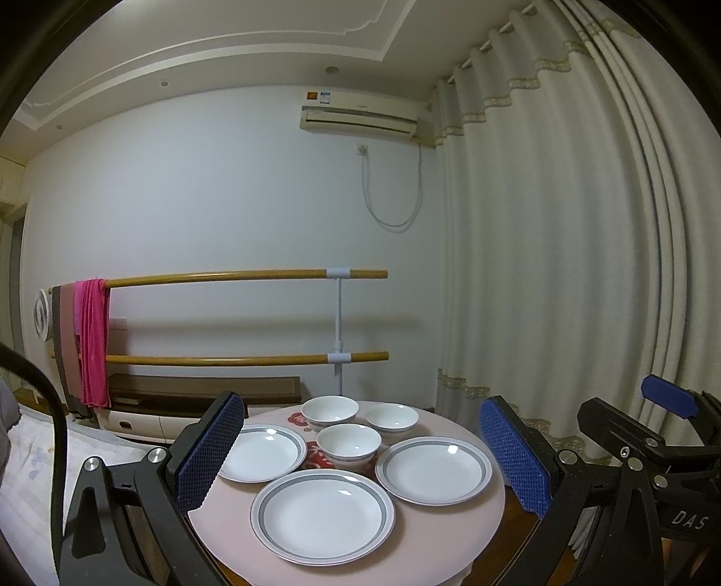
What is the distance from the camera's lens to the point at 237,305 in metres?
1.68

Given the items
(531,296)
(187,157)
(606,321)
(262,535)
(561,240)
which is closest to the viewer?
(262,535)

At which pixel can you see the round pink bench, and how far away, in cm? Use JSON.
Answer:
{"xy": [451, 532], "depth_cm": 30.1}

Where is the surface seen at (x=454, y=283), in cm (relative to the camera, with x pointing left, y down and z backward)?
(-52.6, -18.0, -161.0)

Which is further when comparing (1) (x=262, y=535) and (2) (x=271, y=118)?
(2) (x=271, y=118)

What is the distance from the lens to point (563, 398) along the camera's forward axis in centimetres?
87.8

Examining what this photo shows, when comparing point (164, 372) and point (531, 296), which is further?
point (164, 372)

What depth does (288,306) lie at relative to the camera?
5.782ft

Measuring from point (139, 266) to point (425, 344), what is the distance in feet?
7.13

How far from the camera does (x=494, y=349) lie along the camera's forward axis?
132.7 cm

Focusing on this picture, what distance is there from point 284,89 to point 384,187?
1.13m

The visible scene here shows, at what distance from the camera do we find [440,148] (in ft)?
5.32

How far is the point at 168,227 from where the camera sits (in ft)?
4.91

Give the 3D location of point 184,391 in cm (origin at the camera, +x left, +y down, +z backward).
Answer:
(107.2, 45.5, -134.9)

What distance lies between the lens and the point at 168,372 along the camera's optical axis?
1.56 metres

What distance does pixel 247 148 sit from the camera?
156.6 centimetres

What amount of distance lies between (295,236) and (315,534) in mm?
1691

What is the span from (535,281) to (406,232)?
1065 millimetres
